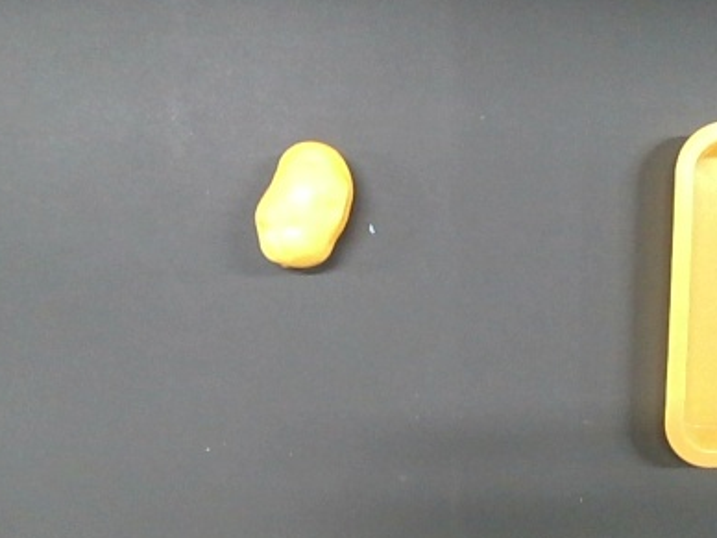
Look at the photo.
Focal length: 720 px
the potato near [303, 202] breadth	6.5 cm.
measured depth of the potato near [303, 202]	51.4 cm.
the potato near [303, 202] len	9.5 cm.
